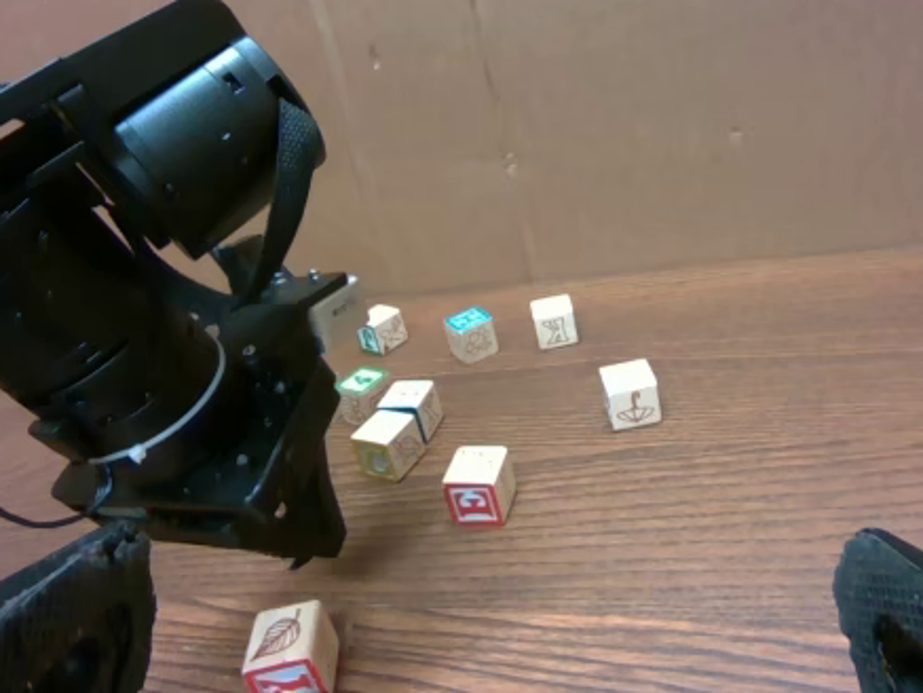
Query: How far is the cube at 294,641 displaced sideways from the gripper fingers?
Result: For the cube at 294,641: 9.2 centimeters left.
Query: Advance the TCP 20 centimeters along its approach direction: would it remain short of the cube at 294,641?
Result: no
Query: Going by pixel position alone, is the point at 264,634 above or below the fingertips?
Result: In the picture, the point at 264,634 is below the fingertips.
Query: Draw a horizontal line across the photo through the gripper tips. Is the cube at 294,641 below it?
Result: Yes.
